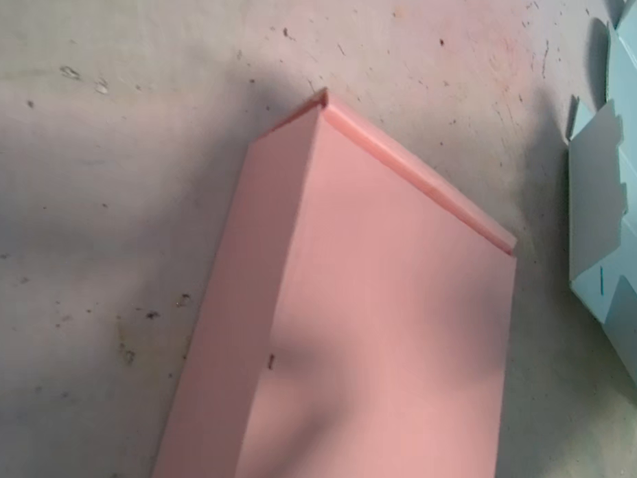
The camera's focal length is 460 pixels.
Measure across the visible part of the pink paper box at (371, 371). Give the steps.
Physical size ≈ 10.8 cm
Opposite edges: (189, 352), (501, 386)
Size in pixels = √((501 − 189)² + (386 − 352)²) = 314 px
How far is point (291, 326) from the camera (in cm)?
11.5
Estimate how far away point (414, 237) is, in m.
0.145
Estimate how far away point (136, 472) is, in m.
0.132
